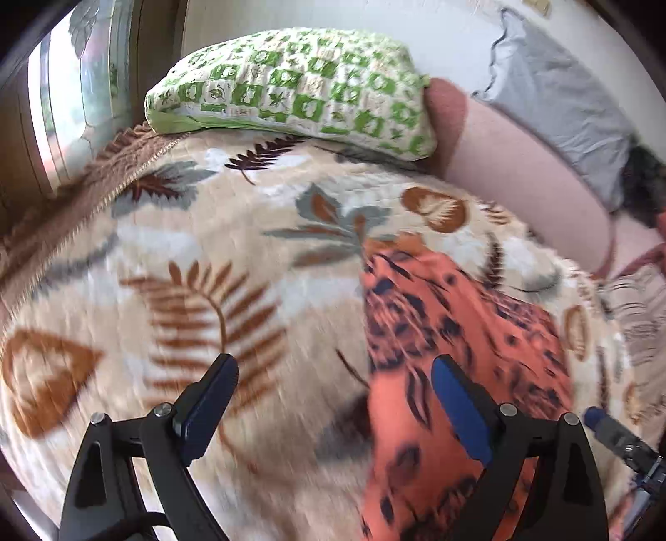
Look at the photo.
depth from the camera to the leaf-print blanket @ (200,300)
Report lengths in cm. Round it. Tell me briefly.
About 18 centimeters.
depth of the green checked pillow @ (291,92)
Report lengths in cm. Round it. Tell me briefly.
About 29 centimeters.
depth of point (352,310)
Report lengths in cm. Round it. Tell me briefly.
About 22 centimeters.
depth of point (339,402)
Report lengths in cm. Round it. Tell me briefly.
About 17 centimeters.
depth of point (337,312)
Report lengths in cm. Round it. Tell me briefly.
About 21 centimeters.
